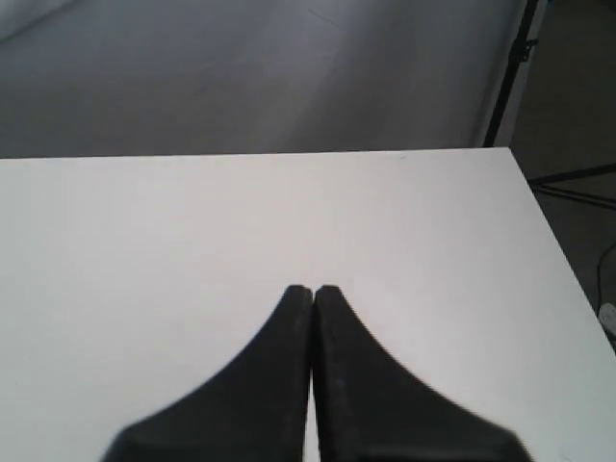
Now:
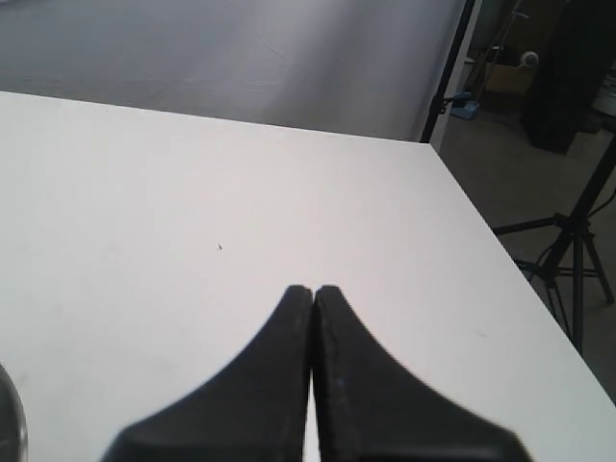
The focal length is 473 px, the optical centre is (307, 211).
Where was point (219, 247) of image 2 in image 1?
hidden
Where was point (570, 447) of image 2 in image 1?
out of view
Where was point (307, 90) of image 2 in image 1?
[366, 58]
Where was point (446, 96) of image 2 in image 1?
[529, 38]
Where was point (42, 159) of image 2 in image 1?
[110, 254]
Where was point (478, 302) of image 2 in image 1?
[562, 404]
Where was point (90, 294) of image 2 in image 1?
hidden
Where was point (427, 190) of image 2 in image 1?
[504, 229]
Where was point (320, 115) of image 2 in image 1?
[382, 81]
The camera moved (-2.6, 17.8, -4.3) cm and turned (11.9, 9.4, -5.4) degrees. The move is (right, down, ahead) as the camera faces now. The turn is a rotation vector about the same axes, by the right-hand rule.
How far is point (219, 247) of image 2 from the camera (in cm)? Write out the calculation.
Same point in image 1: hidden, so can't triangulate
Depth by eye ≈ 42.8 cm
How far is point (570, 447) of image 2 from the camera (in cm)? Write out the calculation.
Same point in image 1: out of view, so can't triangulate
Depth by eye ≈ 31.9 cm
